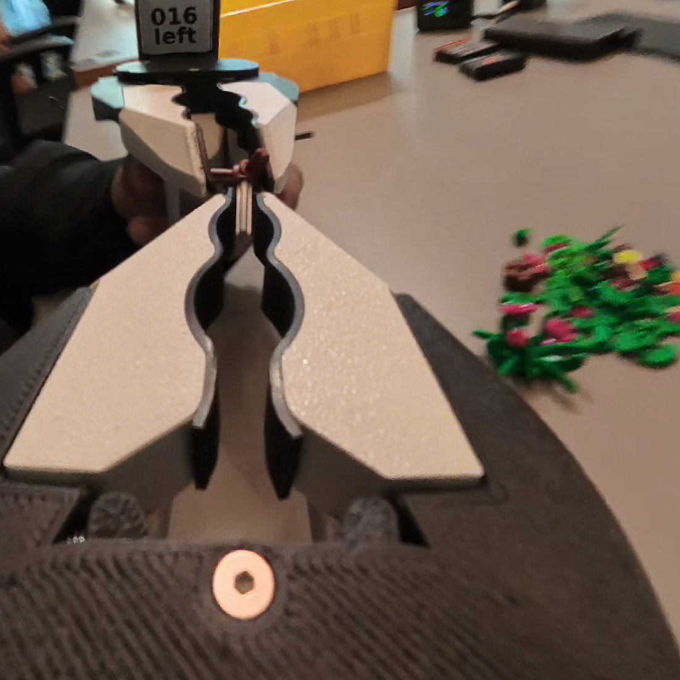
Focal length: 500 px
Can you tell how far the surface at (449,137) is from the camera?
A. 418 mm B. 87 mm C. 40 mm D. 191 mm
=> A. 418 mm
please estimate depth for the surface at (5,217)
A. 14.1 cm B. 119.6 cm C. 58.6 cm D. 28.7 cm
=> D. 28.7 cm
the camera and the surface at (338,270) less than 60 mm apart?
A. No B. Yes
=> A. No
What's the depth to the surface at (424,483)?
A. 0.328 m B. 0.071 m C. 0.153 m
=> B. 0.071 m
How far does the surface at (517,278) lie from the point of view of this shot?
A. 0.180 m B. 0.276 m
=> B. 0.276 m
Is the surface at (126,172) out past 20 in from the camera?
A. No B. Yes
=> A. No
